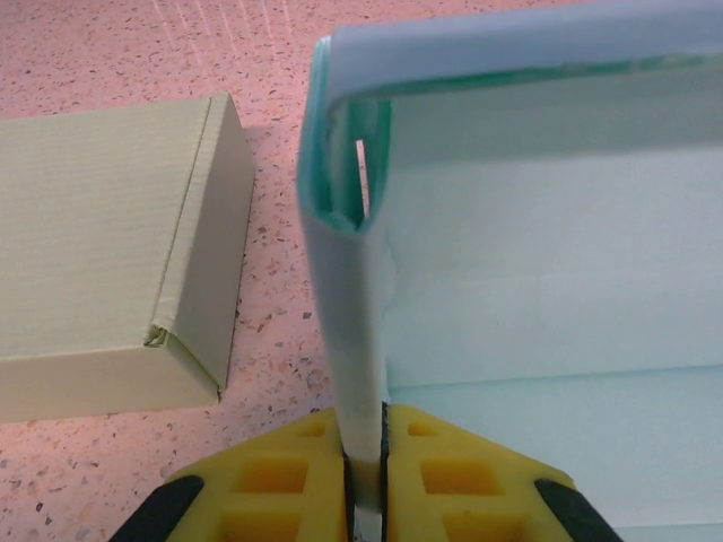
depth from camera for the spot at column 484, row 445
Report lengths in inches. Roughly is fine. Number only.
3
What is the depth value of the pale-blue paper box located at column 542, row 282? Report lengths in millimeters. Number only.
103
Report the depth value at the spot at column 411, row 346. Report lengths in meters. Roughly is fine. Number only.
0.12
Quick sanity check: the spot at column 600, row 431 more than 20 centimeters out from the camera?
no
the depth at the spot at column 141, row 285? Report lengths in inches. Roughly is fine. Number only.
4
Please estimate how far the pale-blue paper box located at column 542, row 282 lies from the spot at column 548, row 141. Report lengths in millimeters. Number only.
36
